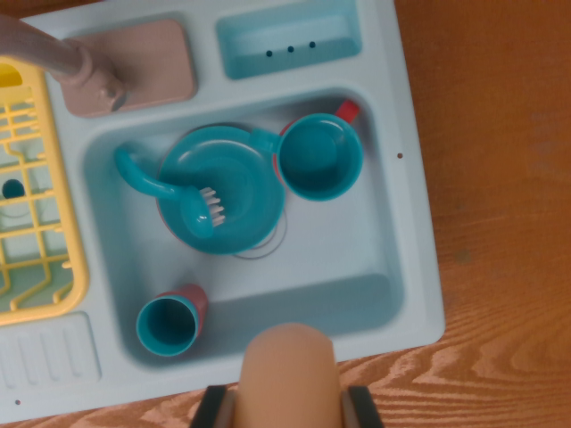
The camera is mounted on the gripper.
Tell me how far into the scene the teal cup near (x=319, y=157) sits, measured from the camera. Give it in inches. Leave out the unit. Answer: 15.8
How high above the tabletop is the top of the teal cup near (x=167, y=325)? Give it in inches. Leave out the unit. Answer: 4.3
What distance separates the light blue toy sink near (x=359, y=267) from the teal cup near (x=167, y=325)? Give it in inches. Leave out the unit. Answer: 6.1
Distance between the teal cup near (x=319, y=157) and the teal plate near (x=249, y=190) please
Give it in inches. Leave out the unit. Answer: 2.4
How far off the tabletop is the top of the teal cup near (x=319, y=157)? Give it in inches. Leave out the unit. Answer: 4.1
